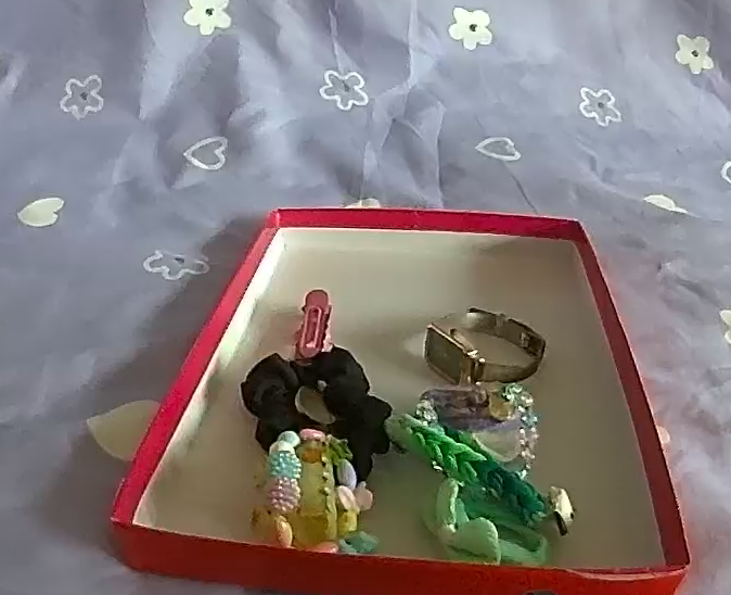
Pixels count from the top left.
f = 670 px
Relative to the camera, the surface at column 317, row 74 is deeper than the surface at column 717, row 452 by 30 cm.
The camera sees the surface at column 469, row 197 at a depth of 50 cm.
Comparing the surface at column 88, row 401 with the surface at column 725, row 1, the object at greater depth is the surface at column 725, row 1.
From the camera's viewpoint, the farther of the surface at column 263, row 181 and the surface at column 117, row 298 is the surface at column 263, row 181.
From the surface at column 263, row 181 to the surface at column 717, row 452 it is 37 cm.
